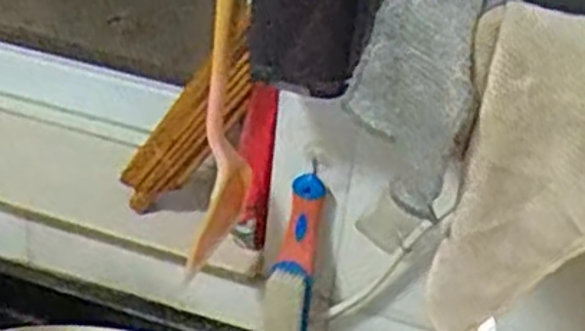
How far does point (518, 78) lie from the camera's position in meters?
0.461

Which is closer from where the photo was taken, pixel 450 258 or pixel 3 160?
pixel 450 258

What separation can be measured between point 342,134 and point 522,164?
237mm

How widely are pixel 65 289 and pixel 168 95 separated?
217 millimetres

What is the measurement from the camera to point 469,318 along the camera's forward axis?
20.13 inches

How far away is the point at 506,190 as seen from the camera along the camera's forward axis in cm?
48.6

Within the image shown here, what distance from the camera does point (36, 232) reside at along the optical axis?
0.843m

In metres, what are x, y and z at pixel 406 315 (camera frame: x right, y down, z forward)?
(0.096, 0.127, 0.754)

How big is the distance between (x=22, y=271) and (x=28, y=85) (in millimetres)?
200

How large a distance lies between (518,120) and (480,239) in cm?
7.3

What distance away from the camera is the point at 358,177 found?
715mm

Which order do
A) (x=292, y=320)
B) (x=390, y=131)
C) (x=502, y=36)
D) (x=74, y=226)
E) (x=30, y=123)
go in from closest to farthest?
1. (x=502, y=36)
2. (x=390, y=131)
3. (x=292, y=320)
4. (x=74, y=226)
5. (x=30, y=123)

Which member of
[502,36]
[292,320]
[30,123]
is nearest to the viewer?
[502,36]

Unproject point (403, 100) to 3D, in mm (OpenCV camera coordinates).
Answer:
(62, -36, 495)

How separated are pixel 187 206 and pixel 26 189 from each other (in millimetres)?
269

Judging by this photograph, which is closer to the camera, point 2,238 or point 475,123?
point 475,123

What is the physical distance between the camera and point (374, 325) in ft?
2.524

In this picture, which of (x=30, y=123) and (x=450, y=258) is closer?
(x=450, y=258)

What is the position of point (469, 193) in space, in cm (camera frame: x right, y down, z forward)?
(9.6, 1.5, 48.5)

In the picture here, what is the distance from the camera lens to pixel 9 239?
0.852 metres

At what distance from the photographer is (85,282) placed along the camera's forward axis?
33.84 inches

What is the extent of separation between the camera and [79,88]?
37.04 inches

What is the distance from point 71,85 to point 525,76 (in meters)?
0.593
